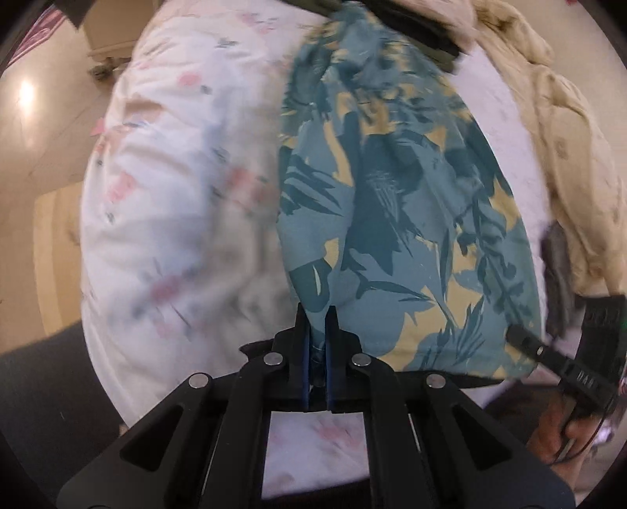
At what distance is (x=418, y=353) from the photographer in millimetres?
146

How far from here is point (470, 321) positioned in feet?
0.538

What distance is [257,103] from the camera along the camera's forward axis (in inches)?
5.95

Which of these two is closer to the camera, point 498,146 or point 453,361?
point 453,361

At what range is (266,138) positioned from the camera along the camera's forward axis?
15.4cm

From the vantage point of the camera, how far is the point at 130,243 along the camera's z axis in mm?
116

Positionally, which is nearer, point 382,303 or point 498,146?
point 382,303

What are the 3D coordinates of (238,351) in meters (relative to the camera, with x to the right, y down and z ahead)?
(-0.049, 0.063, 0.142)

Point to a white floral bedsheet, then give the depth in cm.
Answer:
(188,195), 13.5 cm

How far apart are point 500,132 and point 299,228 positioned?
1.660 feet

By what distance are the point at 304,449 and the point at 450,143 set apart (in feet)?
1.026

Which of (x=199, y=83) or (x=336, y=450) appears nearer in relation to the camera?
(x=199, y=83)

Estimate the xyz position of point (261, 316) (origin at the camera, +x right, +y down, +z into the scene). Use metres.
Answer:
(-0.032, 0.040, 0.146)

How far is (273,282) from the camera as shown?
14.9cm

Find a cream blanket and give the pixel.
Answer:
(568, 165)

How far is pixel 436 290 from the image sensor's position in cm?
16.4

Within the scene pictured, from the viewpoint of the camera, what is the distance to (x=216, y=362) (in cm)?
13.6

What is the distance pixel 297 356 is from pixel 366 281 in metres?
0.081

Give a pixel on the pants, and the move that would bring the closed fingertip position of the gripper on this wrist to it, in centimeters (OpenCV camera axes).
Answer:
(392, 204), offset (5.6, -7.0, 3.3)

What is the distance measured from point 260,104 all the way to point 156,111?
0.079 meters
